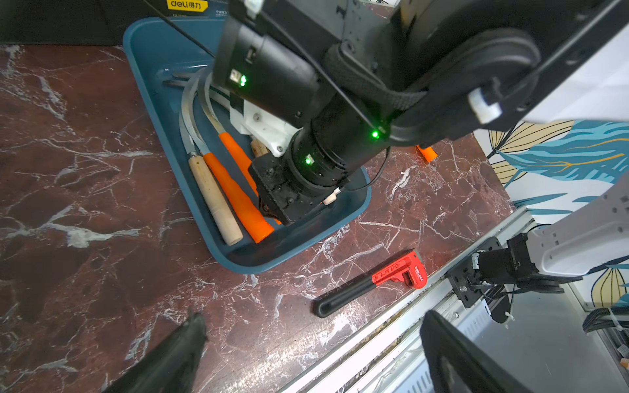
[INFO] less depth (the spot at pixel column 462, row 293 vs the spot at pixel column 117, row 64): The spot at pixel column 117, row 64
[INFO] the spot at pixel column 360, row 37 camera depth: 4.4 inches
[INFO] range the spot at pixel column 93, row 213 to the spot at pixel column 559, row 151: 37.0 inches
